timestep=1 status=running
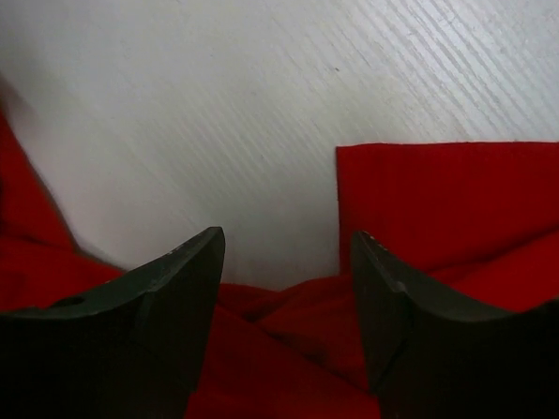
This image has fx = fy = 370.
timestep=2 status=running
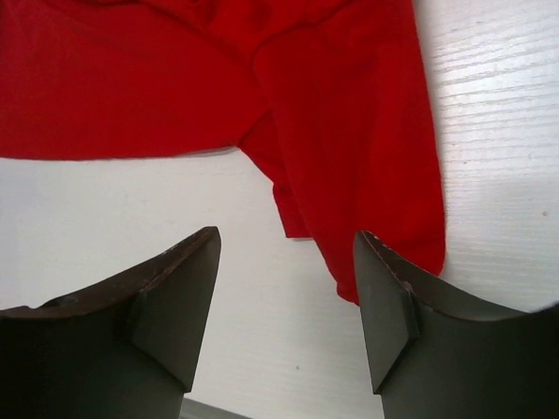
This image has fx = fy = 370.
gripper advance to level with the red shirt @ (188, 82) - 16.1 centimetres
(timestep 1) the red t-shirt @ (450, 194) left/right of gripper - Right
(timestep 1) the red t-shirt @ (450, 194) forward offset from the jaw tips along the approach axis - 1.8 centimetres
